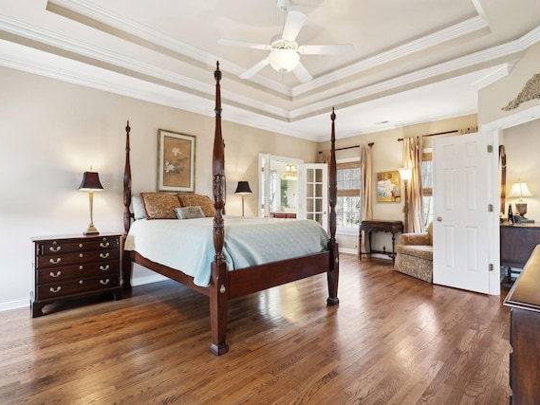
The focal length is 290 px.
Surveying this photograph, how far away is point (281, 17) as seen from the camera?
120 inches

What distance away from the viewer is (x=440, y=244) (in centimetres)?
415

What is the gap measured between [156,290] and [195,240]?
1791 mm

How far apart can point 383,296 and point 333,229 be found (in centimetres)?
107

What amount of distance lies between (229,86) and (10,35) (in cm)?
249

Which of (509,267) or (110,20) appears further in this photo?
(509,267)

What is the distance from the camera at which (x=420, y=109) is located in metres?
4.83

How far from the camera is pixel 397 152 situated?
578 cm

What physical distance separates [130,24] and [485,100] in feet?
14.0

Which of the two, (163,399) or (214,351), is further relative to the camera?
(214,351)

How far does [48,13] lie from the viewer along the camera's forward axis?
2621mm

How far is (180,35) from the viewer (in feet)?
10.9

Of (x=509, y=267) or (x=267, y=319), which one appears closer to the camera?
(x=267, y=319)

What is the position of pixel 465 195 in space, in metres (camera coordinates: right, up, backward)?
(2.57, 0.09, -3.92)

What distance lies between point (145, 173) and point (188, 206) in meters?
0.76

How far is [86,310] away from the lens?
2.99m

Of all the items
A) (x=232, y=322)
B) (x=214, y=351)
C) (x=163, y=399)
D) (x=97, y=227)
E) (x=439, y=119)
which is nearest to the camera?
(x=163, y=399)

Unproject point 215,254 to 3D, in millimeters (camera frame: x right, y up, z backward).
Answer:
(-418, -401, -2227)

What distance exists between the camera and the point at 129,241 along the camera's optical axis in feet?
12.0

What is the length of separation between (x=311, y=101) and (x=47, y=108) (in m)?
3.76

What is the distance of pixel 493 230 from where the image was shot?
12.2 ft

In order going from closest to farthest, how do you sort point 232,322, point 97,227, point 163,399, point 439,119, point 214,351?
point 163,399 < point 214,351 < point 232,322 < point 97,227 < point 439,119

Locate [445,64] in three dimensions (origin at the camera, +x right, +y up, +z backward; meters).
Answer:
(2.13, 1.67, -3.60)
